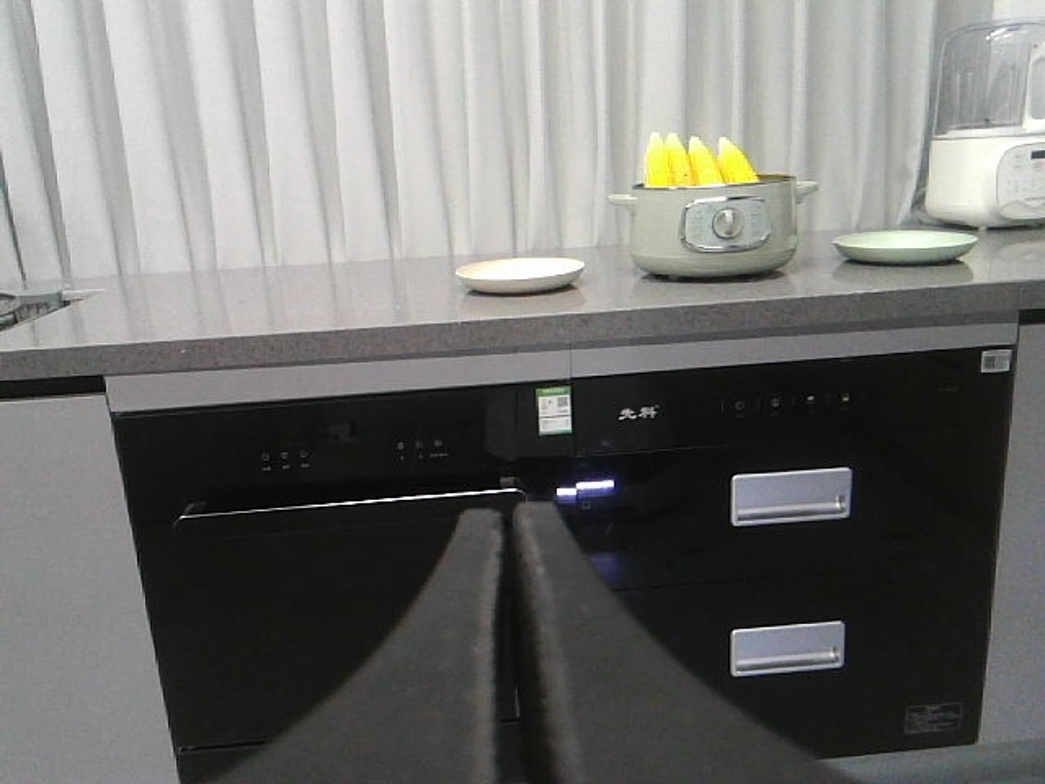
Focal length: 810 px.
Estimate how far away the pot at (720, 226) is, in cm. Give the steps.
True size ≈ 22.8 cm
Endpoints: (632, 234), (796, 221)
Apparent size = √((796 − 632)² + (234 − 221)²) = 165 px
Distance from the camera = focal length × true size / apparent size = 810 × 22.8 / 165 = 111.9 cm
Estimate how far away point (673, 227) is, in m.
1.140
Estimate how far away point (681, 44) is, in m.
1.538
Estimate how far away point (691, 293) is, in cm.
109.0
